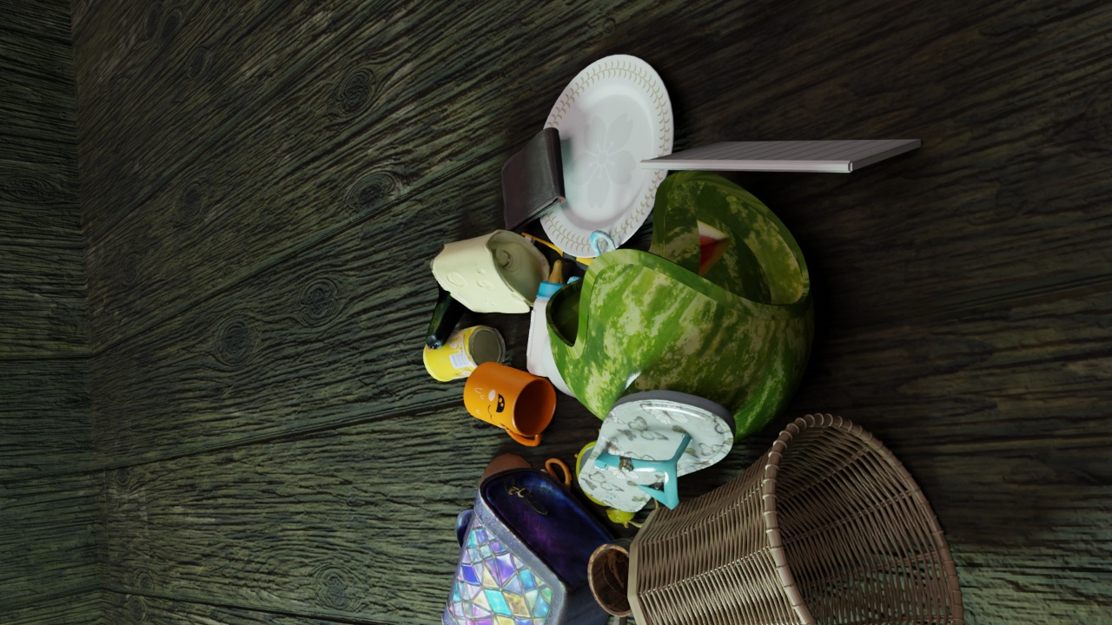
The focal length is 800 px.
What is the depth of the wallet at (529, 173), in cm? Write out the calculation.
Endpoints: (554, 128), (509, 230)
Actual size ≈ 14.3 cm
Size in pixels = √((554 − 509)² + (230 − 128)²) = 111 px
Depth = focal length × actual size ÷ size in pixels = 800 × 14.3 ÷ 111 = 103.1 cm
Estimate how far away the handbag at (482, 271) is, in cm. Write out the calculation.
Endpoints: (431, 270), (549, 270)
Actual size ≈ 15.4 cm
Size in pixels = 549 − 431 = 118 px
Depth = focal length × actual size ÷ size in pixels = 800 × 15.4 ÷ 118 = 104.4 cm
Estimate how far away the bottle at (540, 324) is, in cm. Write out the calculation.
Endpoints: (558, 257), (536, 375)
Actual size ≈ 15.0 cm
Size in pixels = √((558 − 536)² + (375 − 257)²) = 120 px
Depth = focal length × actual size ÷ size in pixels = 800 × 15.0 ÷ 120 = 100.0 cm
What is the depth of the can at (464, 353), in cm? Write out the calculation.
Endpoints: (425, 368), (502, 336)
Actual size ≈ 11.6 cm
Size in pixels = √((502 − 425)² + (368 − 336)²) = 83 px
Depth = focal length × actual size ÷ size in pixels = 800 × 11.6 ÷ 83 = 111.8 cm
